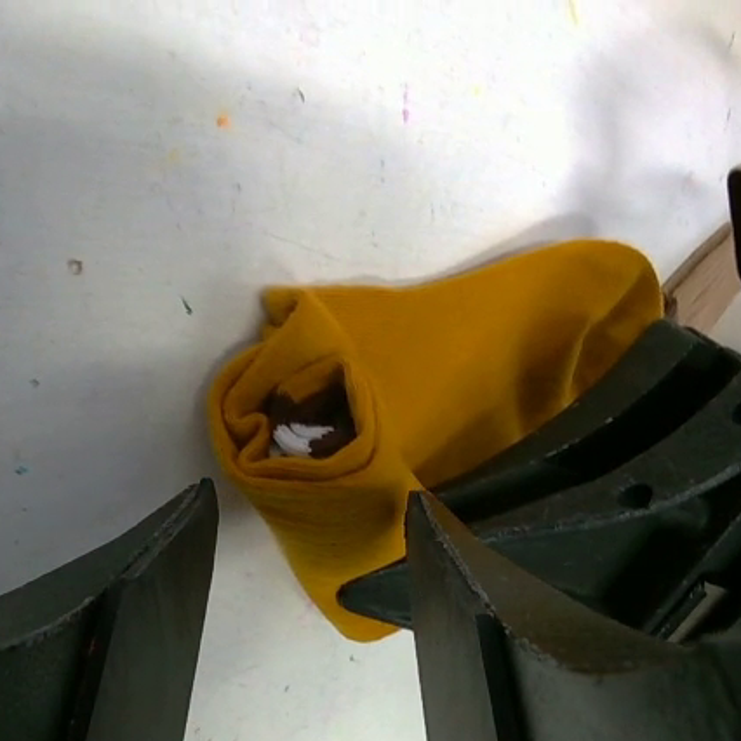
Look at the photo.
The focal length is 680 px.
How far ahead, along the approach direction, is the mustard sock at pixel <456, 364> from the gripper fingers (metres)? The mustard sock at pixel <456, 364>: 0.068 metres.
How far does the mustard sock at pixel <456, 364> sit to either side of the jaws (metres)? About 0.042 metres to the right, I think.
